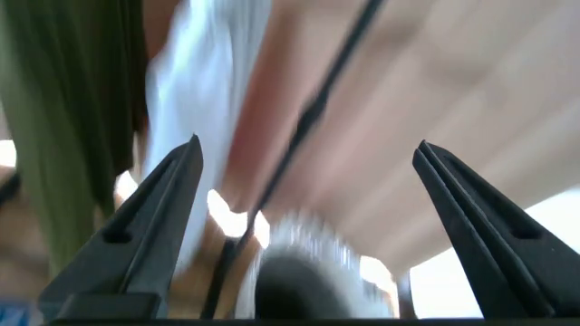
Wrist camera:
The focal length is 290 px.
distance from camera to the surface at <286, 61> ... 28.0 inches
